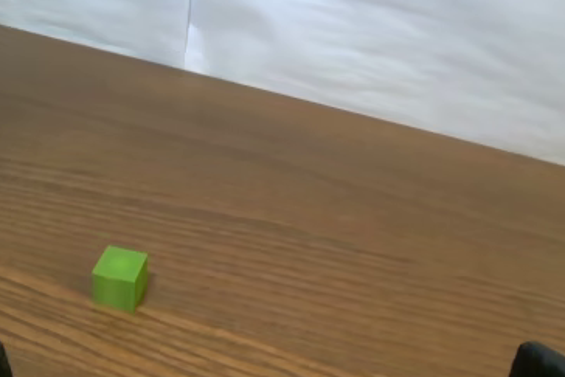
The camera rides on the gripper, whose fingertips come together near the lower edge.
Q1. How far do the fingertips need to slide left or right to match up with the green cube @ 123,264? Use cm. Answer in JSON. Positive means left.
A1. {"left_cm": 8.7}

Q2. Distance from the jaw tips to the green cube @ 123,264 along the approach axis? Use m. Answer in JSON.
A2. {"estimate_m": 0.188}

